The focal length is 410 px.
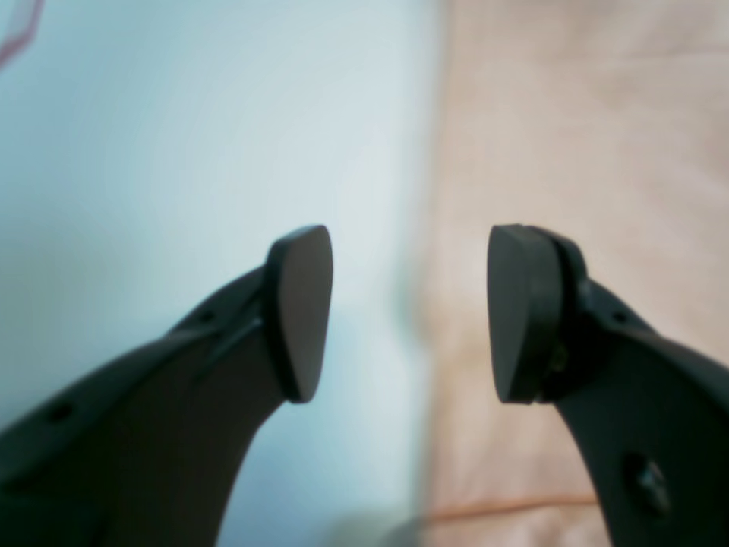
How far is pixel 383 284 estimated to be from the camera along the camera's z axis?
0.201 metres

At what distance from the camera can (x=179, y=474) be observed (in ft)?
0.227

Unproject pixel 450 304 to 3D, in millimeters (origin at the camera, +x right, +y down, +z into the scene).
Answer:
(41, 14, 189)

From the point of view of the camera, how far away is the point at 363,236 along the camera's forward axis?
20.9 cm

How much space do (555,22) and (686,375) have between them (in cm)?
20.2

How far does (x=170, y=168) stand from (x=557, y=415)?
0.241m

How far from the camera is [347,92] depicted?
22.5 cm

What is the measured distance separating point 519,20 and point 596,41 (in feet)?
0.128

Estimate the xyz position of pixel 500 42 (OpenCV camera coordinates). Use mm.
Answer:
(68, -116, 201)

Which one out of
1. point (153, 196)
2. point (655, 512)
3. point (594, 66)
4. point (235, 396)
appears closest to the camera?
point (655, 512)

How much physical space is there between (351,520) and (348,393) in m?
0.057

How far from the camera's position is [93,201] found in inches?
10.35

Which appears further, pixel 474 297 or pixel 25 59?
pixel 25 59

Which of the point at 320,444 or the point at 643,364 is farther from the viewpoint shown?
the point at 320,444

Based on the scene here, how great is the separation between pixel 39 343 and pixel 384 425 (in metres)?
0.208

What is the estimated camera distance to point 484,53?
0.664 ft

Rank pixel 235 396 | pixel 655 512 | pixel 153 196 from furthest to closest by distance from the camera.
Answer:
1. pixel 153 196
2. pixel 235 396
3. pixel 655 512

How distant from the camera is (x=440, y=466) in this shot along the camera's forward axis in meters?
0.180

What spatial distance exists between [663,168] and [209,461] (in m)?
0.201

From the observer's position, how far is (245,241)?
22.9 cm

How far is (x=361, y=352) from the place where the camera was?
0.656ft

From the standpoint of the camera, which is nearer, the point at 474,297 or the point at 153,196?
the point at 474,297

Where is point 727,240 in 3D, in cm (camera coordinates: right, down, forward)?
(15.5, -1.4, 15.7)
